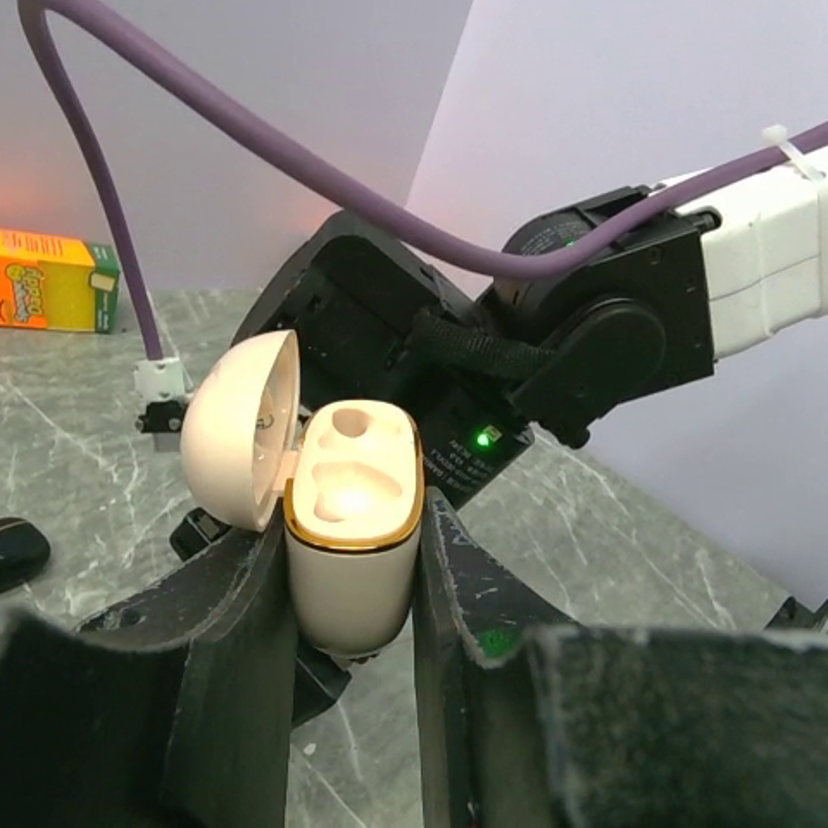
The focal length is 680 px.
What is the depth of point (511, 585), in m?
0.091
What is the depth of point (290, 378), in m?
0.129
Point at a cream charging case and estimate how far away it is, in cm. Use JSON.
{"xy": [349, 487], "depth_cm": 11.6}
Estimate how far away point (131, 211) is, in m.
0.740
